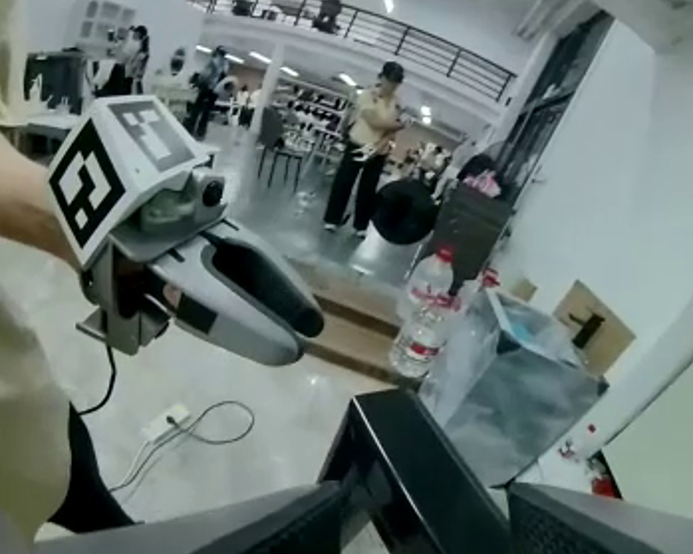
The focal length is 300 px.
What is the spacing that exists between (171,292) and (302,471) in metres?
1.237

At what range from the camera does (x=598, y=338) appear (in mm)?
998

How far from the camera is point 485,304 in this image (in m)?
1.177

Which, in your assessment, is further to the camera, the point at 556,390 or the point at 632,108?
the point at 632,108

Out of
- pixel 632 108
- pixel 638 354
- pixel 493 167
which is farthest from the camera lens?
pixel 493 167

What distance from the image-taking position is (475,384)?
0.946 m

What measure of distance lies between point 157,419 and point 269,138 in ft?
10.060

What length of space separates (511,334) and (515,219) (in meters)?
2.375

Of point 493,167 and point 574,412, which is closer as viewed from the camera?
point 574,412

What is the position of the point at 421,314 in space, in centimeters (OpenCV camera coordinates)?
(40.1, 19.6, 156.9)

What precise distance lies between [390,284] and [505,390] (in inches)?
61.24

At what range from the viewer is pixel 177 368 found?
1.395 meters

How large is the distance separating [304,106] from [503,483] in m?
6.685

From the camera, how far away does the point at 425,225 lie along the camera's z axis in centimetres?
230.1

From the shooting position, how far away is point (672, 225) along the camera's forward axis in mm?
816

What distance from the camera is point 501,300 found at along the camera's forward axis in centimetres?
126.8

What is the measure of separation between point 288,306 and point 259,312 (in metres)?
0.048

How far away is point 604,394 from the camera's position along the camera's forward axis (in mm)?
819

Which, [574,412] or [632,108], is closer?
[574,412]

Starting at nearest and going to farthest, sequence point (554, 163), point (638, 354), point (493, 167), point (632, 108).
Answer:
point (638, 354), point (632, 108), point (554, 163), point (493, 167)

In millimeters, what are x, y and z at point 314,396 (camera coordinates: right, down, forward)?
(-182, 605, 1493)

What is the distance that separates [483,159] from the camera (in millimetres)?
4896

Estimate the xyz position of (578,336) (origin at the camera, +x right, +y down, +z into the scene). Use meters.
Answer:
(0.995, 0.223, 1.032)
